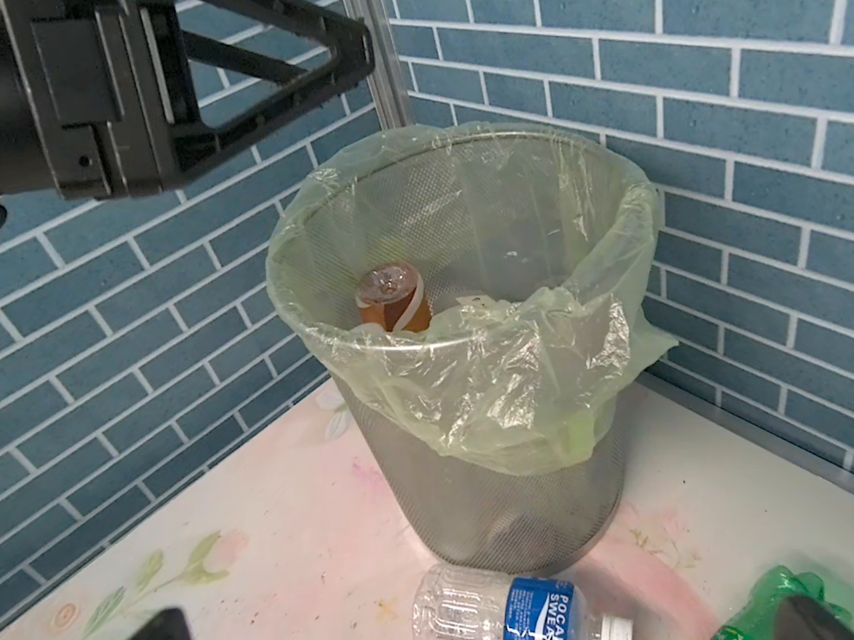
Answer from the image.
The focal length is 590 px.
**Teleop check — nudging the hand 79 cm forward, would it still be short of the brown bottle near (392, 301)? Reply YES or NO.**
NO

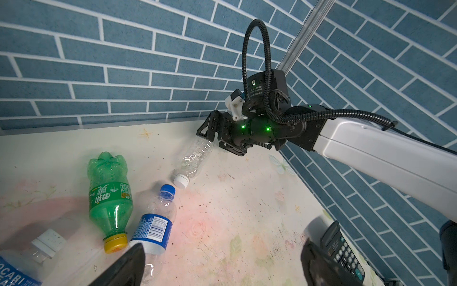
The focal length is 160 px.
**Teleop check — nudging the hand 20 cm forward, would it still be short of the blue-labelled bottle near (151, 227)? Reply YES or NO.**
NO

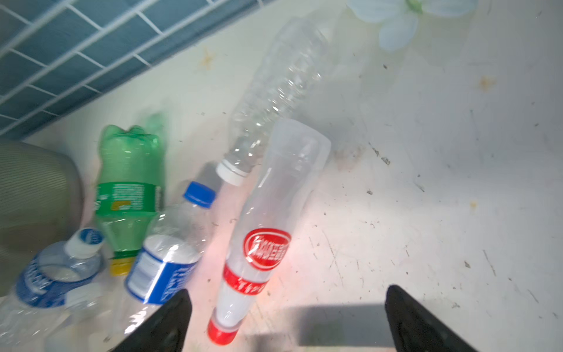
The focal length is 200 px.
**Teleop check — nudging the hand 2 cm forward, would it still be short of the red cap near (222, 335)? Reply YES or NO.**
YES

